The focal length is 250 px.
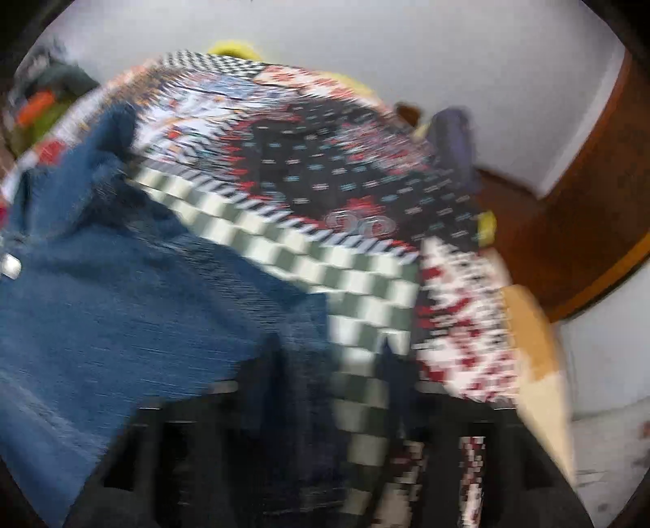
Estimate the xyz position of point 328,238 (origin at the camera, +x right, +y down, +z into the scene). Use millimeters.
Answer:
(1, -22, 153)

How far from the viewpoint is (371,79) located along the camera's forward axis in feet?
2.975

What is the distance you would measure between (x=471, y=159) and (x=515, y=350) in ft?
3.956

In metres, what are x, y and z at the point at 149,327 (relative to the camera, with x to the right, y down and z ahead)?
(-0.083, 0.025, 0.093)

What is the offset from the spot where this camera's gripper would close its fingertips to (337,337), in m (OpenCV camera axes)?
(0.004, -0.004, -0.006)

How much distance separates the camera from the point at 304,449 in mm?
89

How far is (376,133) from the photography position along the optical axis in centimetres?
23.5

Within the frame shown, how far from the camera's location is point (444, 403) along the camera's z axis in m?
0.070

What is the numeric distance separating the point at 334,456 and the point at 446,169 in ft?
0.891

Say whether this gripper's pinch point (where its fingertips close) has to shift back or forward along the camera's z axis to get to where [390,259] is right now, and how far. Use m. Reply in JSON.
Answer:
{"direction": "forward", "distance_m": 0.020}

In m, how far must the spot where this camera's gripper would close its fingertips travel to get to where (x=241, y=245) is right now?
0.075

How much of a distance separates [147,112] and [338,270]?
369 mm

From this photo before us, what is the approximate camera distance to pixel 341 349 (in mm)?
120

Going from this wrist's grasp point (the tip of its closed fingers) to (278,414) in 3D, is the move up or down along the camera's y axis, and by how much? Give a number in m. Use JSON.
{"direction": "down", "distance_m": 0.025}

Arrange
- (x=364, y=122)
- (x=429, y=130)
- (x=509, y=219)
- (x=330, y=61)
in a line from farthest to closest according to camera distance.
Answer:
(x=509, y=219) → (x=429, y=130) → (x=330, y=61) → (x=364, y=122)

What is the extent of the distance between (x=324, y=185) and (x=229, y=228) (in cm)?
7.6

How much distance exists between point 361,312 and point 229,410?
0.274 ft

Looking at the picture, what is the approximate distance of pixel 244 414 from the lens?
0.071m

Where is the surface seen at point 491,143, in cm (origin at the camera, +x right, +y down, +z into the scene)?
(99.9, -78.6, 112.2)

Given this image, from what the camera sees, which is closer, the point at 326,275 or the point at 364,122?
the point at 326,275

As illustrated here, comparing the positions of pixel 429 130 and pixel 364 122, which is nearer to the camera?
pixel 364 122

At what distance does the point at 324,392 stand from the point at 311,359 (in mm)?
17

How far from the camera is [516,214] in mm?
1214

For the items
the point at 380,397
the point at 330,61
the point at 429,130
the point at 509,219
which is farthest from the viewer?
the point at 509,219

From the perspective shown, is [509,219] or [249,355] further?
[509,219]

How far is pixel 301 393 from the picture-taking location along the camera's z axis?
0.102m

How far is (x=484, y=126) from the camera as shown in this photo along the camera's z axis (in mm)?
1026
